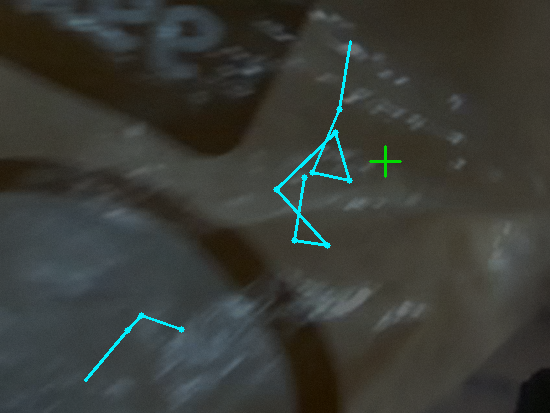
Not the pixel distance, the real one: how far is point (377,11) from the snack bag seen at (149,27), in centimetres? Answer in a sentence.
It comes to 2.7 cm.

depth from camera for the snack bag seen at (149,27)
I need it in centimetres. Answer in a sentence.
I'd say 9.8 cm.

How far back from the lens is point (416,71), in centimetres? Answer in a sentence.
Its depth is about 10.0 cm.

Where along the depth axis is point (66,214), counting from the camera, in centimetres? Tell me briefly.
10.8 cm, roughly.

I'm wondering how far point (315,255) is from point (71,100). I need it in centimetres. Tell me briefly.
Roughly 3.6 cm.

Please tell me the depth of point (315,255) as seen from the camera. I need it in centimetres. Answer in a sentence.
I'd estimate 10.7 cm.

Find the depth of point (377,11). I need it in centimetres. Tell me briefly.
Roughly 9.7 cm.

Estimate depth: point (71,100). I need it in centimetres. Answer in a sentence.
The depth is 10.2 cm.

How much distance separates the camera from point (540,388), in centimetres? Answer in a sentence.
Its depth is about 9.9 cm.

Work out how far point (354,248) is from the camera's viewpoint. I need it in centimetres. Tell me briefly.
Depth: 10.7 cm.

